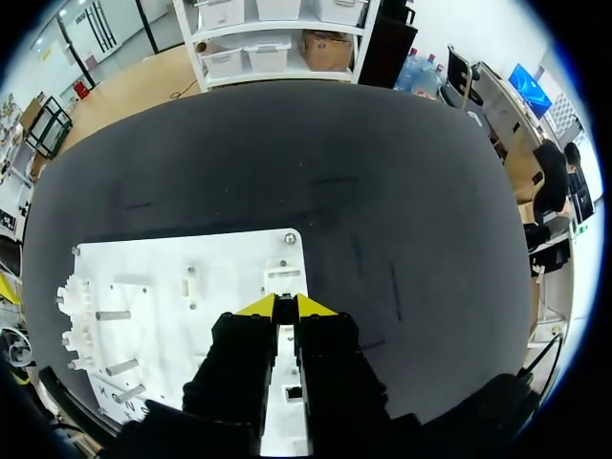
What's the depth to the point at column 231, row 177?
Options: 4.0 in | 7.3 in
7.3 in

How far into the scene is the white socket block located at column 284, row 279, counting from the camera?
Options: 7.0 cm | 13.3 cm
13.3 cm

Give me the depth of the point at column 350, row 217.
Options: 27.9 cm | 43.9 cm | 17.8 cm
17.8 cm

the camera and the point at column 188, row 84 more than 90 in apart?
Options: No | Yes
No

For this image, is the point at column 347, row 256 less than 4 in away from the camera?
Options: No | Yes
No

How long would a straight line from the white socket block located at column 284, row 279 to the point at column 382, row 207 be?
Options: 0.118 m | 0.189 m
0.118 m

